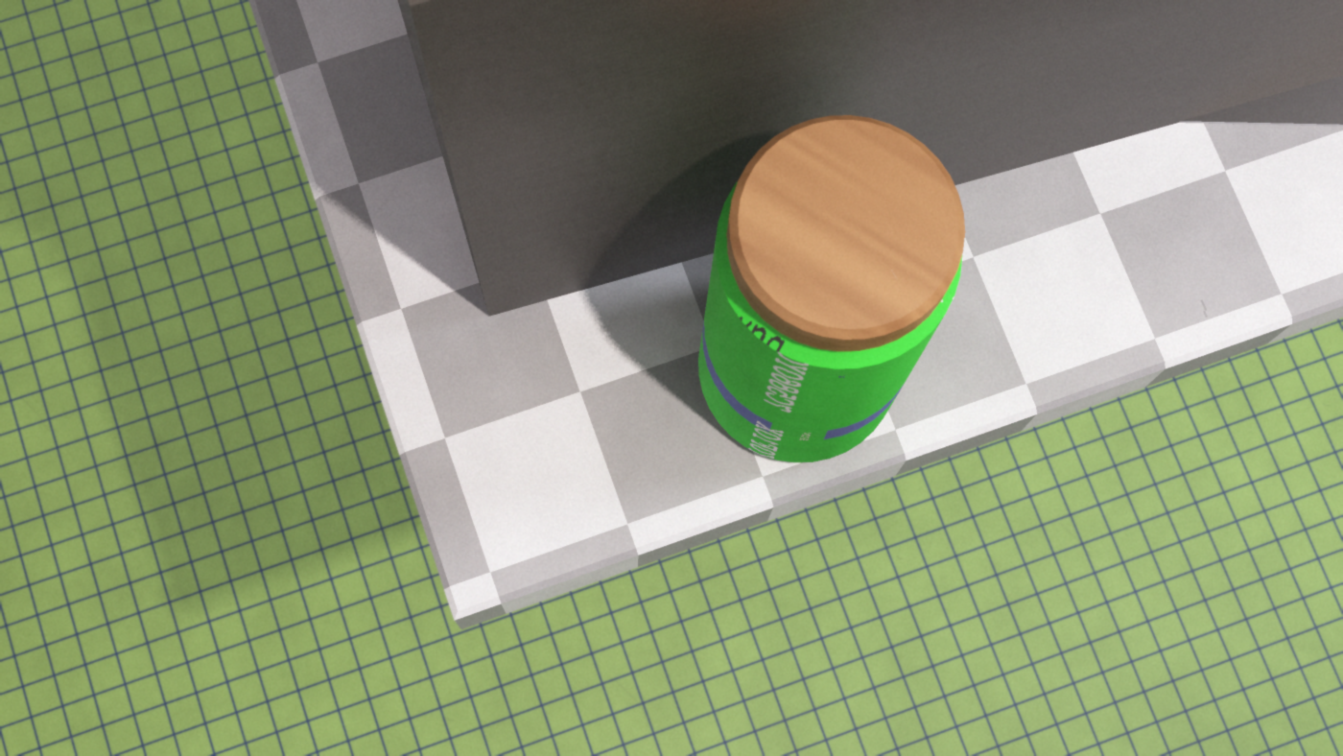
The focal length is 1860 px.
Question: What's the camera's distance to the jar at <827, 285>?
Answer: About 44.2 cm.

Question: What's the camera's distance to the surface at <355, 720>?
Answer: About 147.4 cm.

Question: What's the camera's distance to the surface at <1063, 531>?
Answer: About 152.6 cm.

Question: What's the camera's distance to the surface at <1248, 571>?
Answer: About 152.1 cm.

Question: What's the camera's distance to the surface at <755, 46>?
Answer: About 44.0 cm.

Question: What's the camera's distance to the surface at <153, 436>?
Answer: About 152.7 cm.

